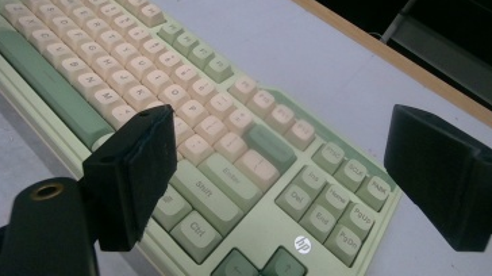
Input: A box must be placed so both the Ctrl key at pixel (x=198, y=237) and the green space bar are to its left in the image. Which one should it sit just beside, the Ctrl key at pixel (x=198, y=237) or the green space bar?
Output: The Ctrl key.
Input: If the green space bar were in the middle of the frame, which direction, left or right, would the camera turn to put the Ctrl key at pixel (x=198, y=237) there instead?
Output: Right.
